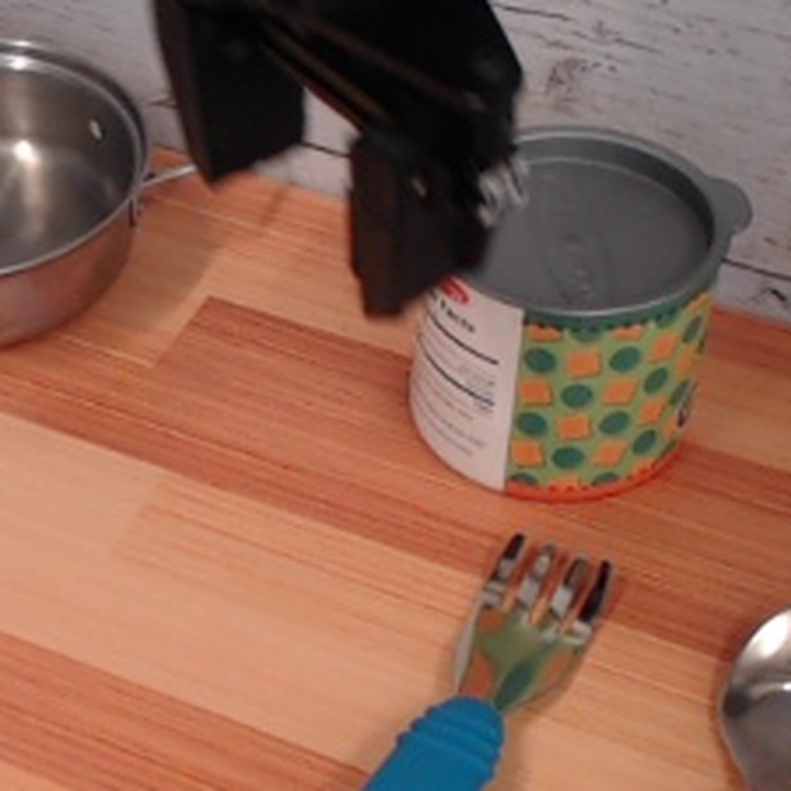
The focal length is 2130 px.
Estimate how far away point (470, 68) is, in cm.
36.7
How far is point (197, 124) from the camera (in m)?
0.440
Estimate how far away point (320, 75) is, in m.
0.403
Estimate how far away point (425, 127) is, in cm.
37.9
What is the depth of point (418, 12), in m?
0.378
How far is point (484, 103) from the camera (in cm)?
36.2
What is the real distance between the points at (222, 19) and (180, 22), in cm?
0.9
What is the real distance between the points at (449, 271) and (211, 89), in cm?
6.2
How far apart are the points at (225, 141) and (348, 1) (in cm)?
6.9
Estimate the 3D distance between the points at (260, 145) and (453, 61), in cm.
8.9
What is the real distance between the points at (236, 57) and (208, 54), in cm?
1.2
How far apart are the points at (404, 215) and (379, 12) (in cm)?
3.6
